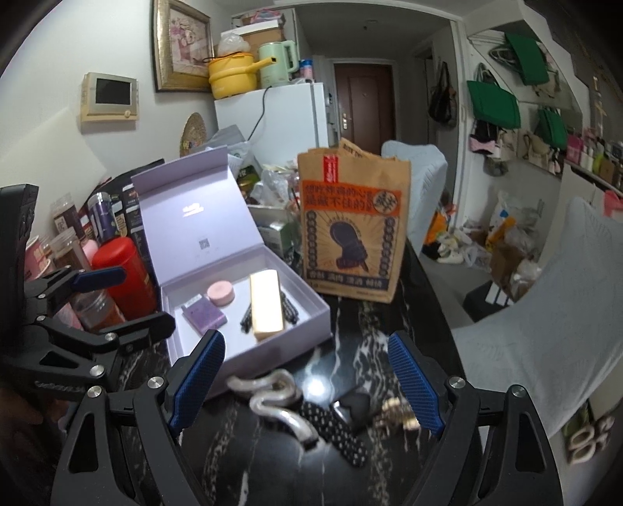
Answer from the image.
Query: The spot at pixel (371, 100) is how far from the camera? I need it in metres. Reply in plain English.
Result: Roughly 2.975m from the viewpoint.
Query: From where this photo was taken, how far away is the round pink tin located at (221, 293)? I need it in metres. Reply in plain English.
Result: 0.407m from the camera.
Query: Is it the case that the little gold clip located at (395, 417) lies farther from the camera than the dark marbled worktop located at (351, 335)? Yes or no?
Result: No
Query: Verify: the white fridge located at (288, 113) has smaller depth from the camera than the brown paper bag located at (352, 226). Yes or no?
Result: No
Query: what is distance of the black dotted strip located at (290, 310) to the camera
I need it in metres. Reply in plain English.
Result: Depth: 0.365m.
